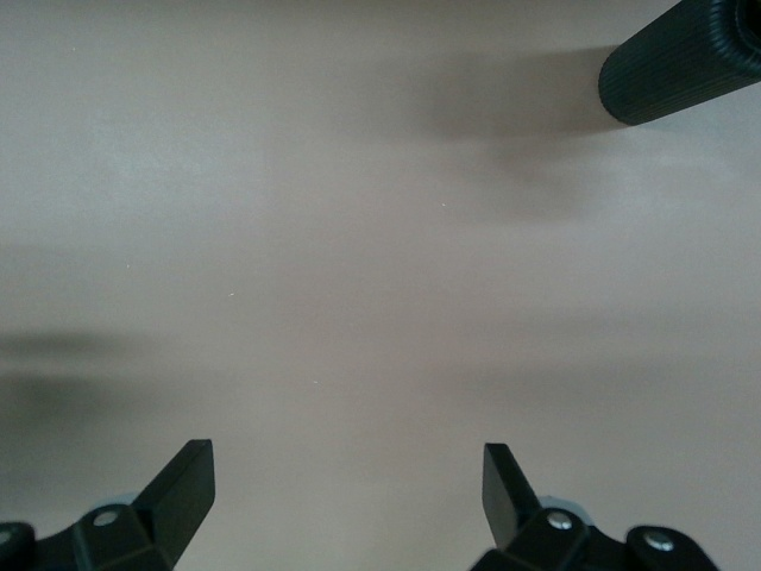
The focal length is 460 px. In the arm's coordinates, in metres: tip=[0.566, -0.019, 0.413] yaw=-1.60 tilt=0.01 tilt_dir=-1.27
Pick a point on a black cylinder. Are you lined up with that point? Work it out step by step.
Black cylinder: at (698, 52)
Where the gripper would land: (367, 298)
Offset right in the image ≈ 0.283 m
Offset up in the image ≈ 0.229 m
Image right, in the arm's axes = (cos(yaw), sin(yaw)) = (cos(-1.60), sin(-1.60)) = (-0.029, -1.000)
Image up, in the arm's axes = (-sin(yaw), cos(yaw)) = (1.000, -0.029)
Move = offset right · image right + offset up · image up = 0.283 · (-0.029, -1.000) + 0.229 · (1.000, -0.029) = (0.221, -0.290) m
Goal = tip + move = (0.566, -0.019) + (0.221, -0.290) = (0.787, -0.309) m
Length of the move = √(0.221² + (-0.290)²) = 0.365 m
Lined up (within 0.02 m)? 0.365 ≥ 0.02, so no
